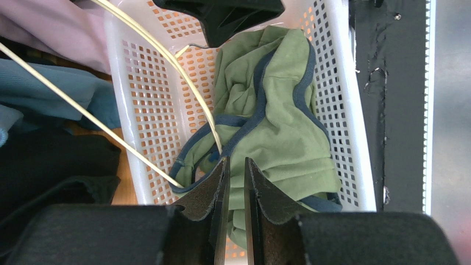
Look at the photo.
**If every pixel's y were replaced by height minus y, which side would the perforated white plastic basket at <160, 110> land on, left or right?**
left

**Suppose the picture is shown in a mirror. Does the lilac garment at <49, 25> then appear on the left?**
no

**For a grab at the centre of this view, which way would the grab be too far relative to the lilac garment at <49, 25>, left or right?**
right

